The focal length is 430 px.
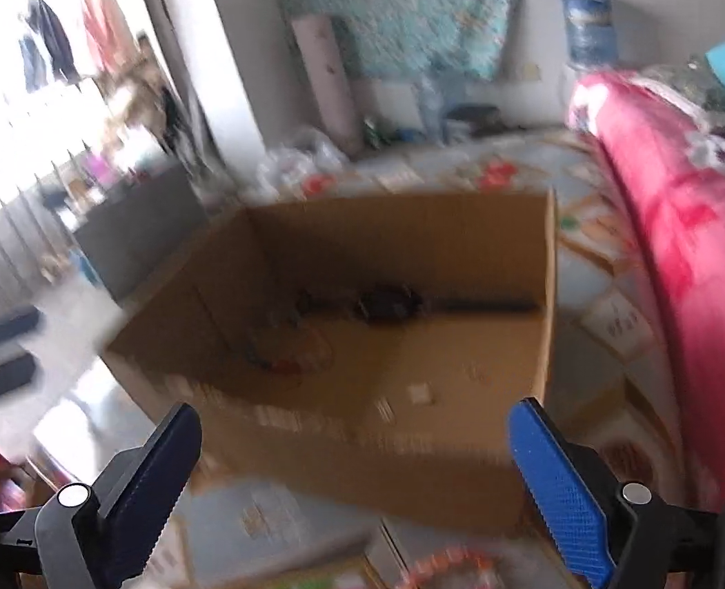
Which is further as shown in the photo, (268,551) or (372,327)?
(372,327)

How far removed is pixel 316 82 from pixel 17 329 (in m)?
2.073

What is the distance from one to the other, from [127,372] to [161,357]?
0.074 metres

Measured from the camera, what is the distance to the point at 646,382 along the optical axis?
26.1cm

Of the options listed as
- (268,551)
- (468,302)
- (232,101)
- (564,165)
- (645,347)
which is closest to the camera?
(268,551)

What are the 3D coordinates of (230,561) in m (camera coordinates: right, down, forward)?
(-0.088, 0.180, 0.234)

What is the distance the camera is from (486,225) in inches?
12.84

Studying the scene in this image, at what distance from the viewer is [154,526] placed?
0.248ft

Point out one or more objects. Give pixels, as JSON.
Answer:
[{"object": "pink bead bracelet", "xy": [450, 584]}]

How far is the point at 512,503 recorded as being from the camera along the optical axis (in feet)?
0.554

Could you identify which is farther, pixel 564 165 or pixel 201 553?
pixel 564 165

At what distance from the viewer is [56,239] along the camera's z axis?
7.028ft

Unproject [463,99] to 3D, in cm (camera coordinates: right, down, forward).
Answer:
(50.6, -97.5, 192.4)

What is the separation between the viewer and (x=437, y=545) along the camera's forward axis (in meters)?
0.219

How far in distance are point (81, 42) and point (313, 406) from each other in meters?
2.619

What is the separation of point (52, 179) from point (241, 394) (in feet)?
8.682

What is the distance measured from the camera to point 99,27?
1772 mm

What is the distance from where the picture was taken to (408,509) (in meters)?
0.215
